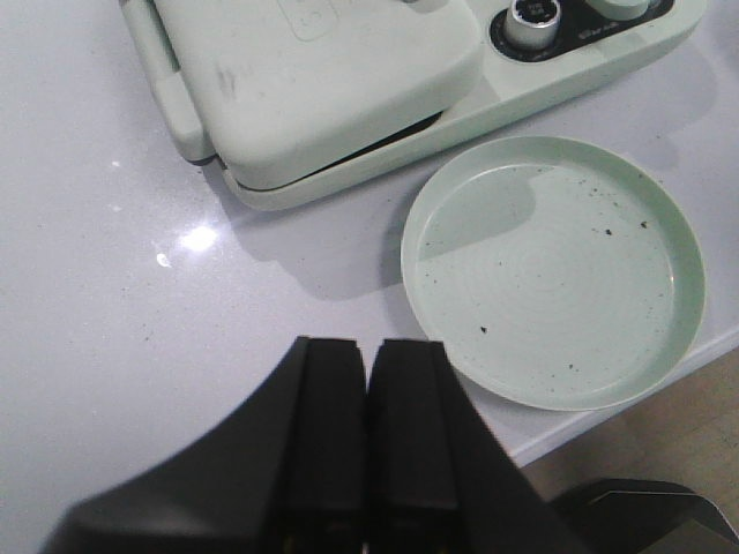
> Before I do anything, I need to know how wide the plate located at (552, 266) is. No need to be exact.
18 centimeters
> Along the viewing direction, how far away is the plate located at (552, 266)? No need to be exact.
37 centimeters
